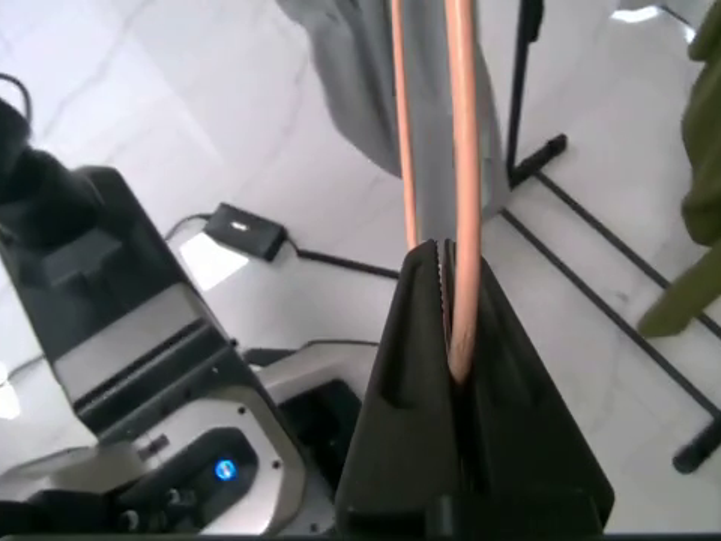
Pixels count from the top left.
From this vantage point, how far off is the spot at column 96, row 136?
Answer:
5.2 ft
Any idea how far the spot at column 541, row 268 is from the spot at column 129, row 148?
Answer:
4.1 ft
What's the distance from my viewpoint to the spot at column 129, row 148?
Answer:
5.0 ft
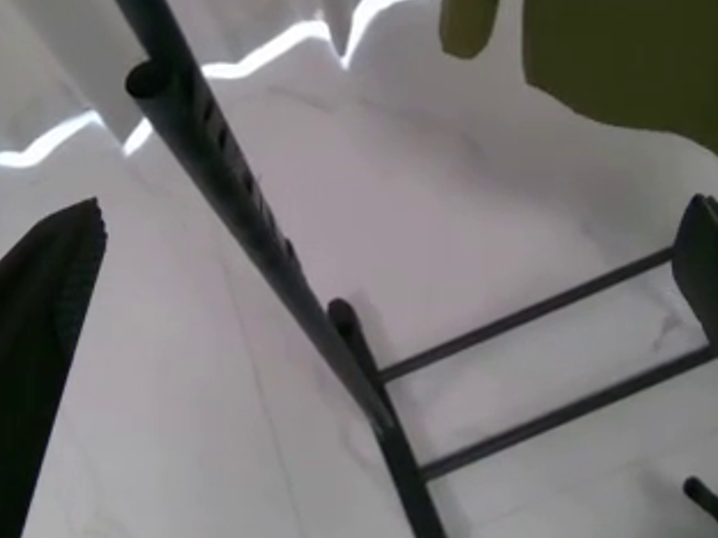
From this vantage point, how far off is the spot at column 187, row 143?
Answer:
1.1 ft
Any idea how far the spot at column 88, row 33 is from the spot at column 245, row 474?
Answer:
2.4 ft
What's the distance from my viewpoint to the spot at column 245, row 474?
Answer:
3.4 ft
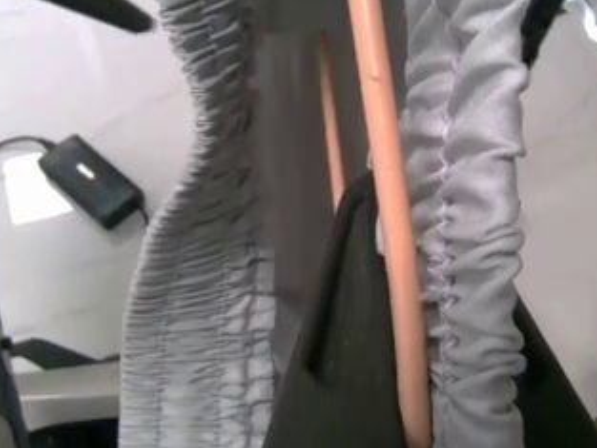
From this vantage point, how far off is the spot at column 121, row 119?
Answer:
4.5 ft
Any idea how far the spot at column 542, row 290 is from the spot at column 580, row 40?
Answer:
2.6 ft
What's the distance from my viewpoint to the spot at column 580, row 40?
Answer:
5.3 ft
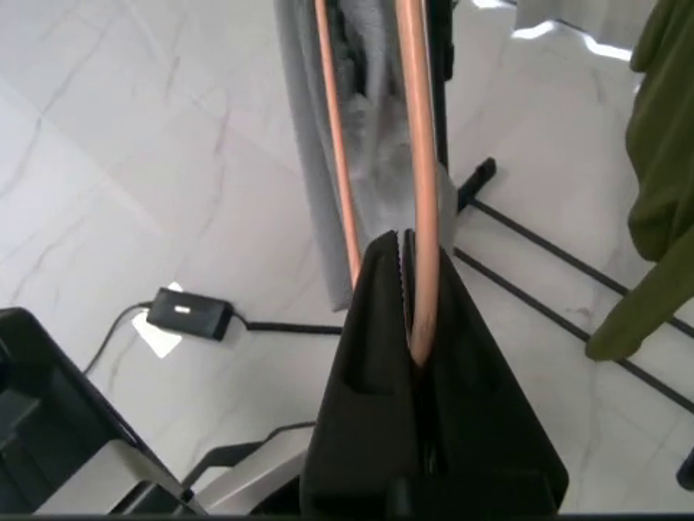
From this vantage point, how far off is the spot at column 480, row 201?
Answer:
4.0 ft
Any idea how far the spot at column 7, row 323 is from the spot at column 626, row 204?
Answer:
4.0 ft
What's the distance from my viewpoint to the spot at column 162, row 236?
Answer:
4.4 ft
